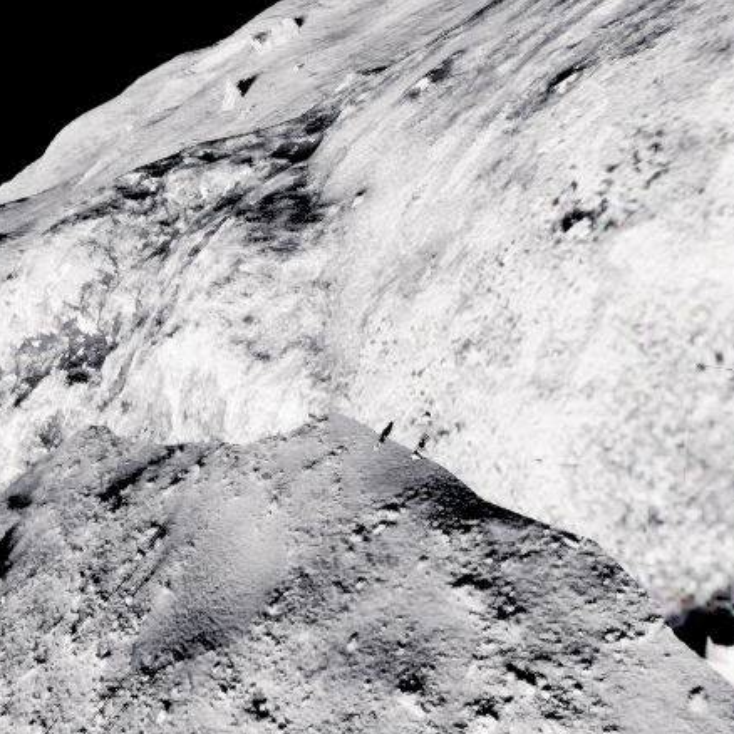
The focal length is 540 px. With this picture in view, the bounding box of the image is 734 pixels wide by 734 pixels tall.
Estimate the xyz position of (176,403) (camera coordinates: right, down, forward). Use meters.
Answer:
(-1.63, 0.30, 4.83)

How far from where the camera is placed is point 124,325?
6.94 m

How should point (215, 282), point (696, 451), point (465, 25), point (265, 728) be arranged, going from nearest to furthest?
point (696, 451)
point (265, 728)
point (215, 282)
point (465, 25)

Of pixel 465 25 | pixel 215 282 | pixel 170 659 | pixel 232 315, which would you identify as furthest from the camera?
pixel 465 25

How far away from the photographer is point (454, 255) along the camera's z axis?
3.21 metres

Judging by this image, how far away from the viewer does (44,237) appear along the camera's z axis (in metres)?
8.47

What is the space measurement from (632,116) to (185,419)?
3917 mm

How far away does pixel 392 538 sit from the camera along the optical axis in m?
2.57

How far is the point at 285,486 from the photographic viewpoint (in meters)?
3.29

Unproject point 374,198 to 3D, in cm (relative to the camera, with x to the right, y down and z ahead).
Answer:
(8, -144, 451)

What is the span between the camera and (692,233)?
2.01 metres

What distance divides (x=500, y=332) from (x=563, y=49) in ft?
7.41

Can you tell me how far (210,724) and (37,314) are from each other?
6755mm

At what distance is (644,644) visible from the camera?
1692mm

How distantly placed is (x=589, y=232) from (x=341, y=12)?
79349 mm

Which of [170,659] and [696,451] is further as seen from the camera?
[170,659]

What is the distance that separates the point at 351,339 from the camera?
147 inches

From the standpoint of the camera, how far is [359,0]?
220ft

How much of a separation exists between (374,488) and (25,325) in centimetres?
694

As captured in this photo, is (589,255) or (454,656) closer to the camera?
(454,656)

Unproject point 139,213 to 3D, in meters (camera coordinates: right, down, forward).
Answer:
(-3.24, -2.23, 7.95)

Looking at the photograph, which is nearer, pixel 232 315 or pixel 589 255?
pixel 589 255

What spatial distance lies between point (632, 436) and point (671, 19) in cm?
237
